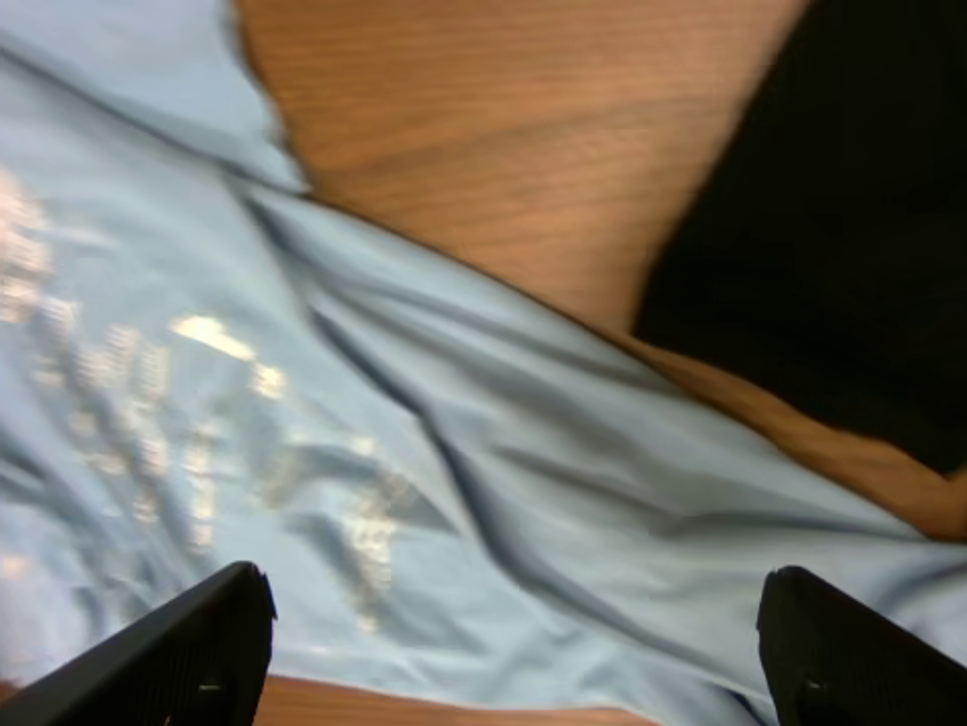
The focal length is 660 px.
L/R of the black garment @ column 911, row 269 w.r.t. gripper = right
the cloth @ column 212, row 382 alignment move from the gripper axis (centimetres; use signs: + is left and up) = +16.2, -8.3
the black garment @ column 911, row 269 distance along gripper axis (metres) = 0.173
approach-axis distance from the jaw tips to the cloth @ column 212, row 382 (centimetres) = 23.8
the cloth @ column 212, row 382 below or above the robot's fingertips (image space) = above
